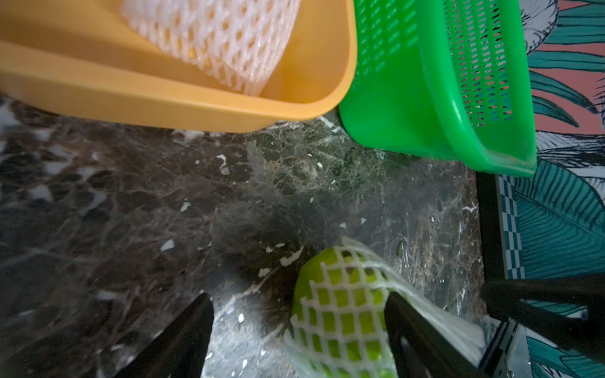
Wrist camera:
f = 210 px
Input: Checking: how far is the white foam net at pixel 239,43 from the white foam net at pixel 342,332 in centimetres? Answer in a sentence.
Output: They're about 13.8 centimetres apart.
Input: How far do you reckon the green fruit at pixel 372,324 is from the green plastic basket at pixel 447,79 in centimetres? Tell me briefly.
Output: About 11.4 centimetres, straight-line.
